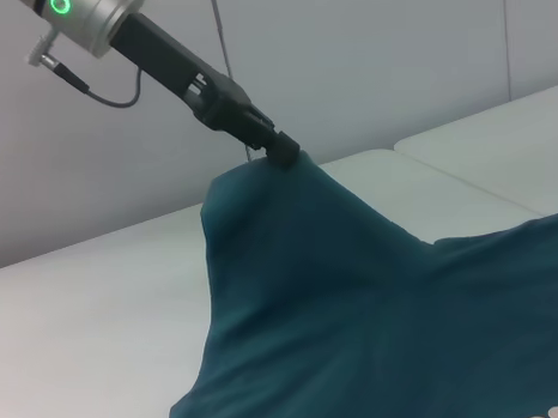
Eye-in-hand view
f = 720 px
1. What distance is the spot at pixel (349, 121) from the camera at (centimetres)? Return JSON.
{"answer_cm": 92}
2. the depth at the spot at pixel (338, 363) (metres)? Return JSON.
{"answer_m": 0.52}
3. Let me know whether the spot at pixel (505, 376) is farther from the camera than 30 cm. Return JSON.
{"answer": true}
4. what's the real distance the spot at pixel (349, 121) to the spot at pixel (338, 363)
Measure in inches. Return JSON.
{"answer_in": 18}
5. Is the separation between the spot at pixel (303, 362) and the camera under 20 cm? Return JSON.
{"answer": false}
